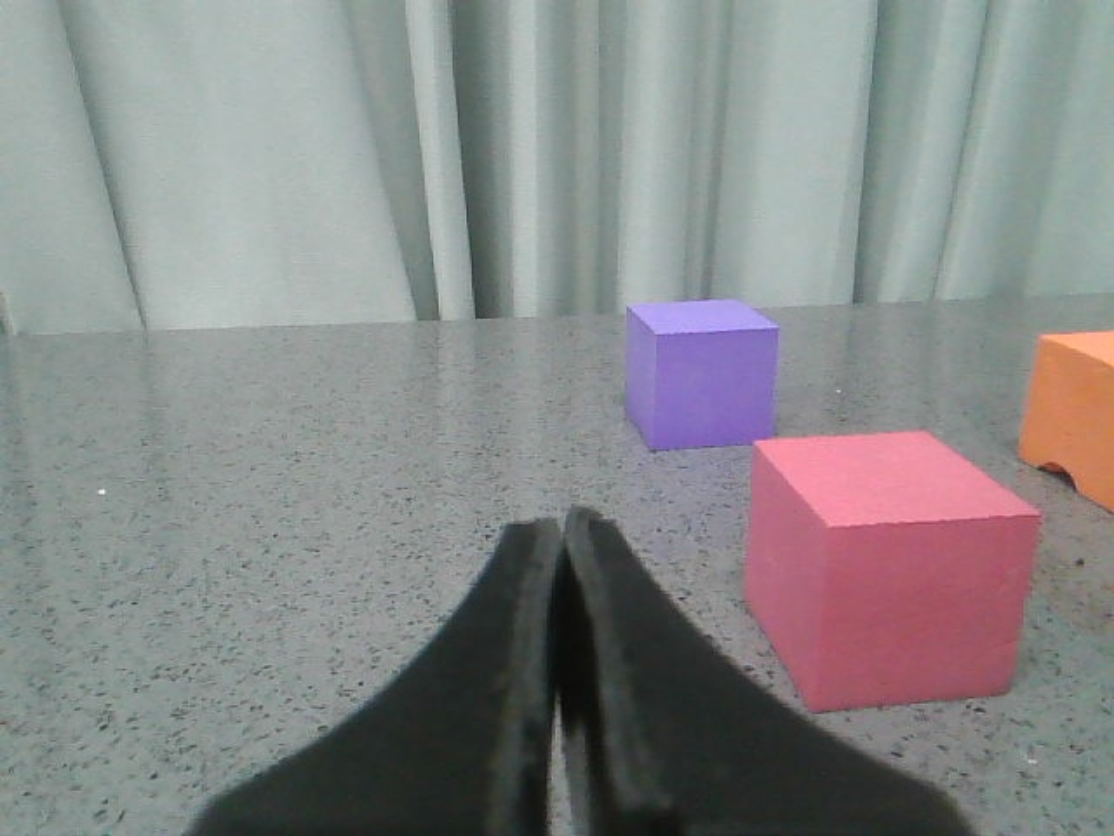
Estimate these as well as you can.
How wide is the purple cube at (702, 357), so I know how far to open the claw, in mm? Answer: 76 mm
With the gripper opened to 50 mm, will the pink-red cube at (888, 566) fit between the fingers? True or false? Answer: false
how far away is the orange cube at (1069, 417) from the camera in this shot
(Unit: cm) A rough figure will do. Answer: 37 cm
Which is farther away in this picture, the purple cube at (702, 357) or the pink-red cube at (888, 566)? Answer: the purple cube
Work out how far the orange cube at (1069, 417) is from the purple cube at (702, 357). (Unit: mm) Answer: 158 mm
